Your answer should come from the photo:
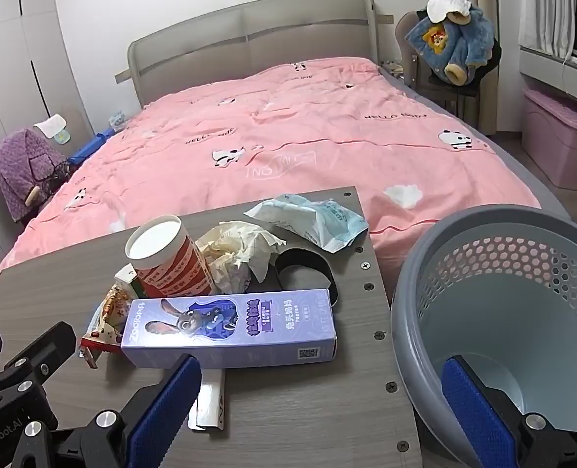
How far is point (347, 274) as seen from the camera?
25.8 cm

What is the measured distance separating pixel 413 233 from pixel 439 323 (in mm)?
154

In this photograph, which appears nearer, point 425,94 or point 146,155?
point 146,155

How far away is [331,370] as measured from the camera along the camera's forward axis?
0.630 ft

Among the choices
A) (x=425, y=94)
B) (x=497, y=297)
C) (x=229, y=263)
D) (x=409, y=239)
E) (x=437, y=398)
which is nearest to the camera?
(x=437, y=398)

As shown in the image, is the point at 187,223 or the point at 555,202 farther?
the point at 555,202

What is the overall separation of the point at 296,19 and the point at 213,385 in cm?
229.7

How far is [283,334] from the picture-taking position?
182 millimetres

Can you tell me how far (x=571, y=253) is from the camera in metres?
0.212

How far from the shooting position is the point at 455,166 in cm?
51.5

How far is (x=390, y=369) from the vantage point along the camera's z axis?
0.182 meters

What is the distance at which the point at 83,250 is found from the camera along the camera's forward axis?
15.67 inches

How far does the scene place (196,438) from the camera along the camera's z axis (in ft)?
0.549

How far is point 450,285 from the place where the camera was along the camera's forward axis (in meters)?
0.284

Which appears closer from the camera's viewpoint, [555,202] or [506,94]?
[555,202]

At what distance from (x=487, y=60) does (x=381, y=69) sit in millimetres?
882

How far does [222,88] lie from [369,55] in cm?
110.5

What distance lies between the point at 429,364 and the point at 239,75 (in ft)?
7.443

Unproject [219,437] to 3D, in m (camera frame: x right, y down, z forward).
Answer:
(-0.051, 0.135, 0.167)

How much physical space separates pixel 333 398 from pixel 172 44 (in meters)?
2.444

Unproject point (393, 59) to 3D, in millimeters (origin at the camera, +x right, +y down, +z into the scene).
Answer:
(770, -1407, 1982)

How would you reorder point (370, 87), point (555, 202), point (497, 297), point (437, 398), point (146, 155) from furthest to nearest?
point (370, 87) → point (146, 155) → point (555, 202) → point (497, 297) → point (437, 398)

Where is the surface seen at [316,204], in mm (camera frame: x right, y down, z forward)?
(26, -28, 281)
